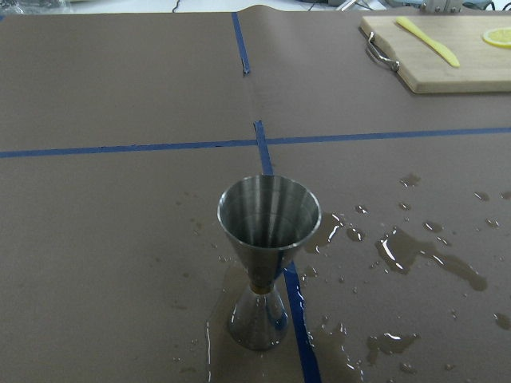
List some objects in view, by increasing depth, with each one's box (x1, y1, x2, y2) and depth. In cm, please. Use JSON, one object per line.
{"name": "metal jigger", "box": [217, 176, 321, 350], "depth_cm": 19.7}
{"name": "wooden cutting board", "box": [360, 14, 511, 93], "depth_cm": 50.8}
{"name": "yellow plastic knife", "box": [396, 16, 460, 68], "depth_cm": 53.7}
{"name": "lemon slice", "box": [482, 27, 511, 48], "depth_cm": 57.3}

